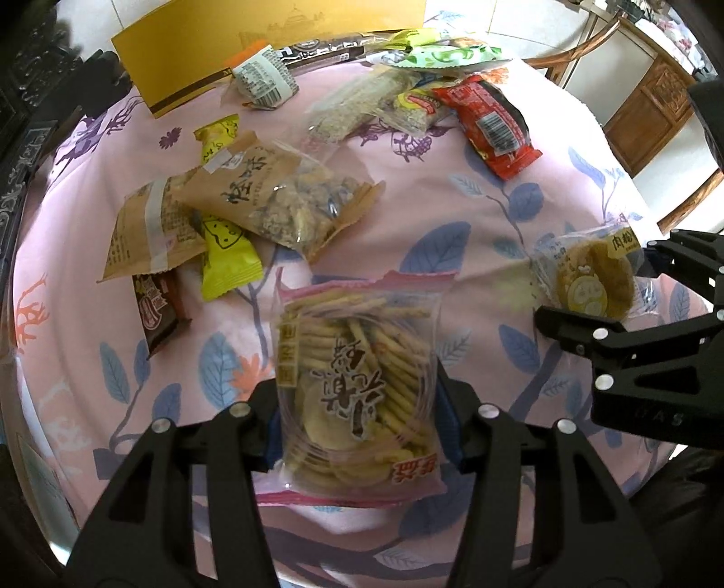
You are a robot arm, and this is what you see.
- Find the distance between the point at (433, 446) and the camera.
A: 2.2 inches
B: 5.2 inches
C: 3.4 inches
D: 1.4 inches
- C: 3.4 inches
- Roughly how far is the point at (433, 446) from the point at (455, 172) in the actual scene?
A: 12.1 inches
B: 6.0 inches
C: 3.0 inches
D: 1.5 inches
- B: 6.0 inches
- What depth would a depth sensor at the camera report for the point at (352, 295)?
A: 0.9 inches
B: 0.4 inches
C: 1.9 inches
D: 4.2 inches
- D: 4.2 inches
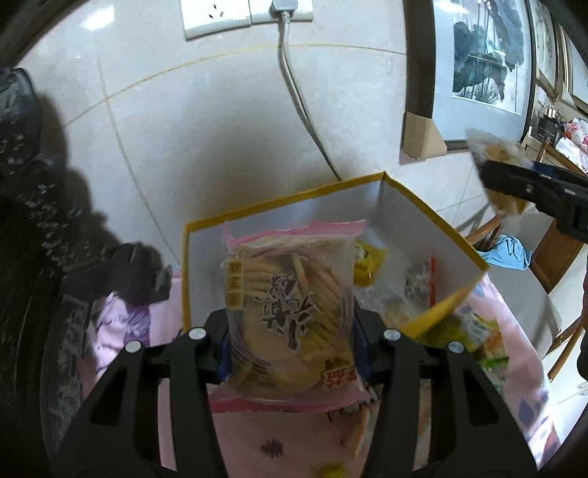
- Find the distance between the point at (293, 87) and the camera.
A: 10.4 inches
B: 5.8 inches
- A: 10.4 inches
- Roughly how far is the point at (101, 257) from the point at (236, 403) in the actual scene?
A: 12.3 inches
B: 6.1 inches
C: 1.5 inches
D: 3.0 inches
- A: 12.3 inches
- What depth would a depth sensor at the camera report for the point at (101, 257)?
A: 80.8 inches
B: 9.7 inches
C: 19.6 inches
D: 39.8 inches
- B: 9.7 inches
